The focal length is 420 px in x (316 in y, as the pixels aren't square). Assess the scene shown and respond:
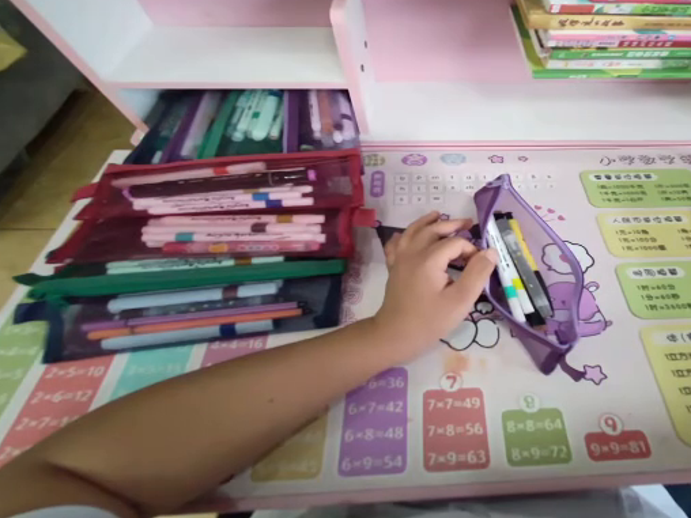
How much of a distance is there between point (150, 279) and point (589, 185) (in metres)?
0.440

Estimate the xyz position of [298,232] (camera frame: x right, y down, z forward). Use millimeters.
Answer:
(-36, -32, 376)

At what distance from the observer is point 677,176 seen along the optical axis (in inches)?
15.94

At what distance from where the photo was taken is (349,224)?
0.380 metres

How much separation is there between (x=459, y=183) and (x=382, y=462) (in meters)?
0.323

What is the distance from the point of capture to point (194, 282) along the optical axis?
16.02 inches

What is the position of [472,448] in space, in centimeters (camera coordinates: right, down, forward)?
(9.6, 17.8, 33.9)

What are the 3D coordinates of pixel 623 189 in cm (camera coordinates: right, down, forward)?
(31.2, -9.9, 41.2)

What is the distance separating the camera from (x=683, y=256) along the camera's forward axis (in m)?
0.368

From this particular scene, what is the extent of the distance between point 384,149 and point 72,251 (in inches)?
12.29

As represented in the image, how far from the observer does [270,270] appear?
400mm

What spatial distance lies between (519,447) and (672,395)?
0.440 ft

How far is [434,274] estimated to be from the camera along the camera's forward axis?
31.5 cm

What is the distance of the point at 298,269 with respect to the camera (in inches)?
15.61

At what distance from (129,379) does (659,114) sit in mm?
701

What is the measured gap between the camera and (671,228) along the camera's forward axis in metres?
0.380

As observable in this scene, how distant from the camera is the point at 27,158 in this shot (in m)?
1.465
